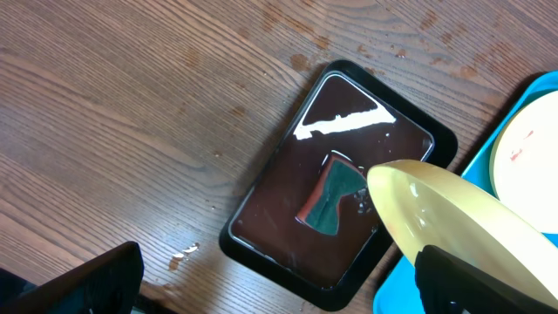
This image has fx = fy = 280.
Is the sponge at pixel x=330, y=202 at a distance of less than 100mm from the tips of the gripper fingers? No.
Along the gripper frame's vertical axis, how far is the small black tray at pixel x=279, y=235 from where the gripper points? 187mm down.
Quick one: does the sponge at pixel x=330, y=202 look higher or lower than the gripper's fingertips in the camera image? Higher.
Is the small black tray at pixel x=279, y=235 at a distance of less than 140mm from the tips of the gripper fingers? No.
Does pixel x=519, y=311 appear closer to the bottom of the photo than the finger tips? Yes.
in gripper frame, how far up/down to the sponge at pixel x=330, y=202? 145mm down.
